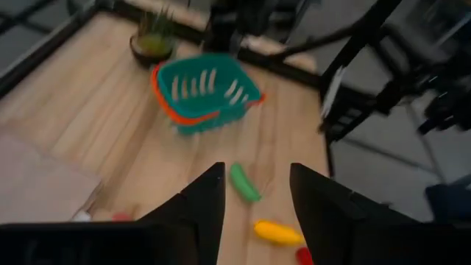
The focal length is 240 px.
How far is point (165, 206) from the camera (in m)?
0.067
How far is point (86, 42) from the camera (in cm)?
60.2
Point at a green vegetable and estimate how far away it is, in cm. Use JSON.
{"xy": [244, 187], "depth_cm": 47.9}
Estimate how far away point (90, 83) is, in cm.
53.5
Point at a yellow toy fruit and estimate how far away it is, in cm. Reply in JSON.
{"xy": [274, 232], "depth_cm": 44.0}
